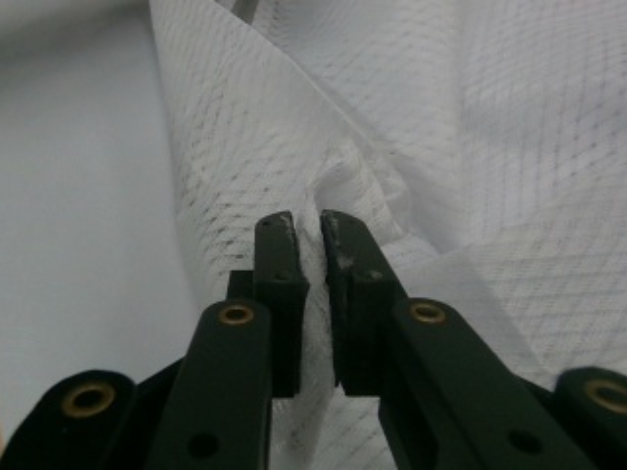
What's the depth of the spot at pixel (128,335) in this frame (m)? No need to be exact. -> 0.17 m
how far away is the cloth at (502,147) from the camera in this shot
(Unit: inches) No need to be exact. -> 7 in
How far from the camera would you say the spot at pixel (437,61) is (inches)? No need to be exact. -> 8 in
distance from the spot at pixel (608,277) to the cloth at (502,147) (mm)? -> 65 mm
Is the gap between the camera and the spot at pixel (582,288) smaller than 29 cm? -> Yes
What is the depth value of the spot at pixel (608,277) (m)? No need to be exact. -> 0.15 m
